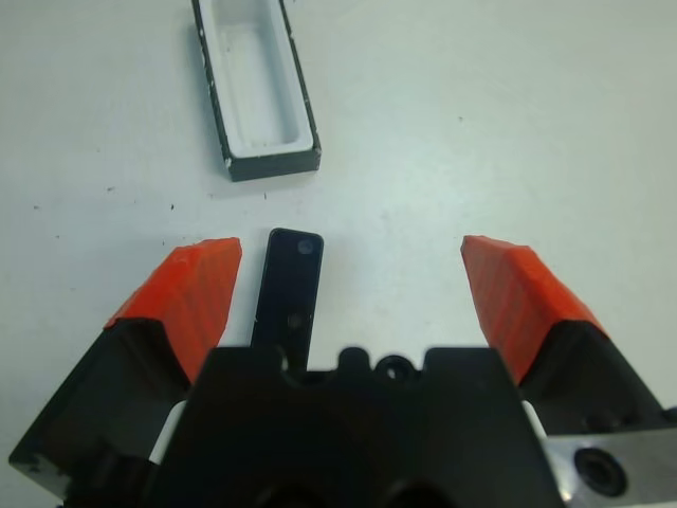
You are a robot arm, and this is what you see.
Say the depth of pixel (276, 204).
17.5 cm

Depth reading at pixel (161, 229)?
16.3 cm

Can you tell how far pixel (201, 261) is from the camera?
8.9 cm

